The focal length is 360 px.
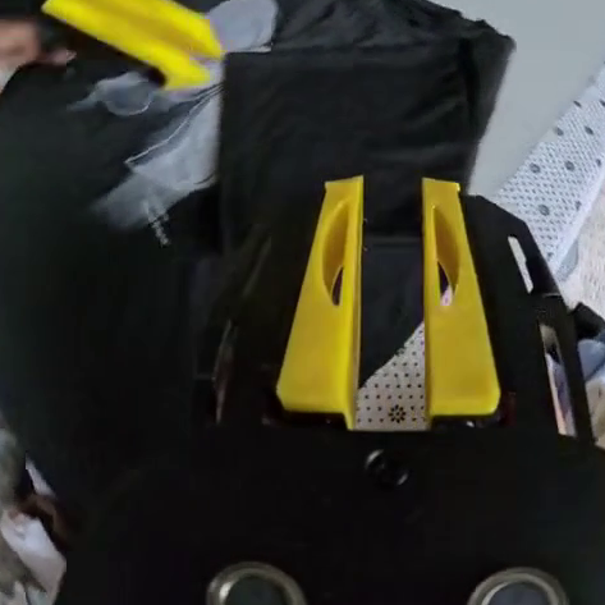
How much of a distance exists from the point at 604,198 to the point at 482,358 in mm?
341

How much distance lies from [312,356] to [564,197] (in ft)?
1.036

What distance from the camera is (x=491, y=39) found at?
0.915ft

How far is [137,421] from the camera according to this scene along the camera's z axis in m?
0.255

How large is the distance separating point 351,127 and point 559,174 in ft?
0.686

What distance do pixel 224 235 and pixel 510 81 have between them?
0.340 m

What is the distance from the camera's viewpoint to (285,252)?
0.092 meters

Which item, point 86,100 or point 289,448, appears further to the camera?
point 86,100

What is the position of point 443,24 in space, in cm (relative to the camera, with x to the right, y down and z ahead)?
(15.4, -31.9, 31.0)

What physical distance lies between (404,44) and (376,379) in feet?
1.091

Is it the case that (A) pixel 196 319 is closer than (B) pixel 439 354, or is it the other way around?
(B) pixel 439 354

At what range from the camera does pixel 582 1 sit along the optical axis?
1.089 ft

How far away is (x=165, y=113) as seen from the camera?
0.309m

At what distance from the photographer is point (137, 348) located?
0.870ft

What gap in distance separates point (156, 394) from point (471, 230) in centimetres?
24.4

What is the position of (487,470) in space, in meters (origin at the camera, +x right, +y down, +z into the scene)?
(0.026, 0.027, 0.049)

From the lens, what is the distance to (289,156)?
28.5 centimetres

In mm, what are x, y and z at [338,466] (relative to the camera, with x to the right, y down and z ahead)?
(4, 26, 55)

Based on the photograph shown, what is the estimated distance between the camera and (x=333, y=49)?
1.015ft

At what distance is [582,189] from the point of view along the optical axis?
0.260 meters
